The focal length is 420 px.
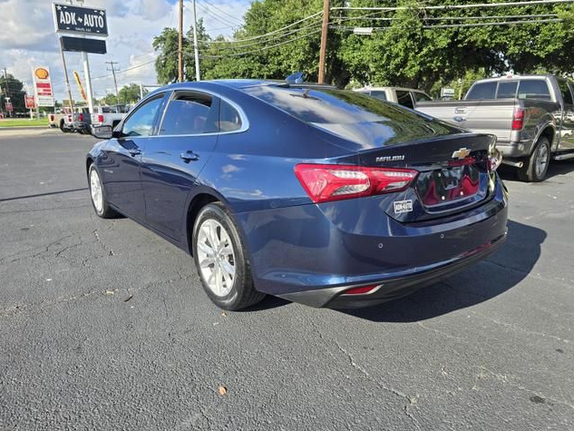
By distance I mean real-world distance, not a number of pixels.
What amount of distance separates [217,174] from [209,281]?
2.78 feet

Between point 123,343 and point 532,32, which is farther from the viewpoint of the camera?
point 532,32

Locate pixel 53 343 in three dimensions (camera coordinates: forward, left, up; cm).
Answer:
(266, 148, -81)

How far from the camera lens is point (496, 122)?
726 centimetres

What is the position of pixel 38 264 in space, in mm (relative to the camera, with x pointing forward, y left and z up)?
(3974, 2349, -463)

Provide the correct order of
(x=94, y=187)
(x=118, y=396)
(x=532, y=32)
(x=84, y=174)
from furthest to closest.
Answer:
(x=532, y=32)
(x=84, y=174)
(x=94, y=187)
(x=118, y=396)

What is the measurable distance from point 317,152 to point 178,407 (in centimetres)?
153

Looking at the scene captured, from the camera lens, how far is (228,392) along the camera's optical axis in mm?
2251

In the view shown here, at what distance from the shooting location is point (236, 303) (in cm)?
294

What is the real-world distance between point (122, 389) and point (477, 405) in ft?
6.08

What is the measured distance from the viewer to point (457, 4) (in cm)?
1801

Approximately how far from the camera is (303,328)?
2884mm

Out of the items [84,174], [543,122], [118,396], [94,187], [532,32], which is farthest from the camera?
[532,32]

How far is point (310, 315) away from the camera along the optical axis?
3.06m

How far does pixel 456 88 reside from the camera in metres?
60.5

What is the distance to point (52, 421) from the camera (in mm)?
2020

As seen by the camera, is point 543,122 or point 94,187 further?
point 543,122

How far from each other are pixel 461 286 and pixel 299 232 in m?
1.84

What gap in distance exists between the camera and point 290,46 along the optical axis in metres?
27.5

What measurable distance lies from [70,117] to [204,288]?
26642mm

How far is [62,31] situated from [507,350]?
3342cm

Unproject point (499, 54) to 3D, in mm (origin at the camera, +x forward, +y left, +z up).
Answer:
(20262, -10246, 7750)
